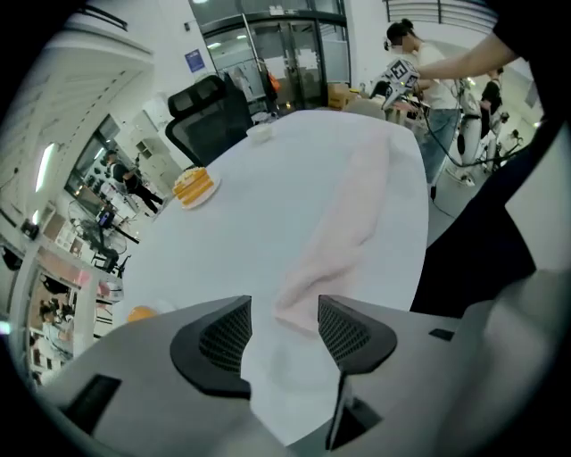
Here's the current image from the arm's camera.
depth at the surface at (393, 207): 0.220 meters.
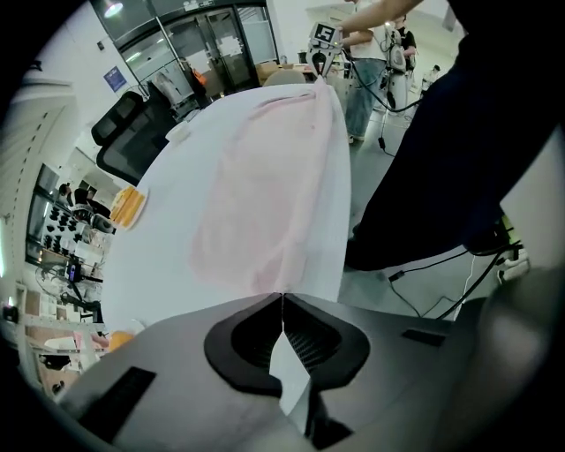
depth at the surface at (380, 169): 1.073 meters.
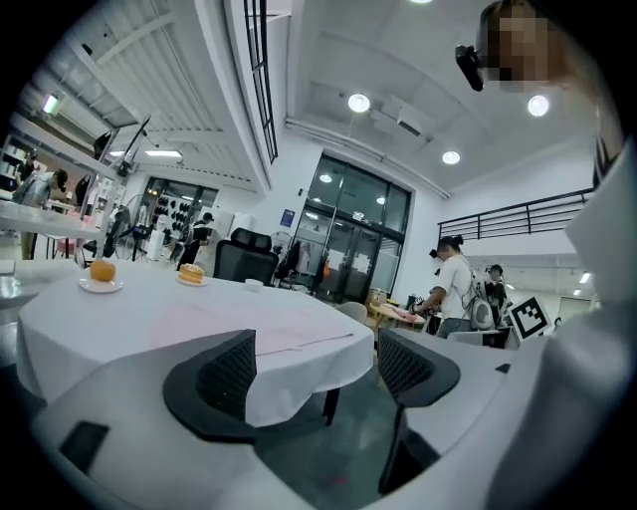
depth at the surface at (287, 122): 3.633 meters.
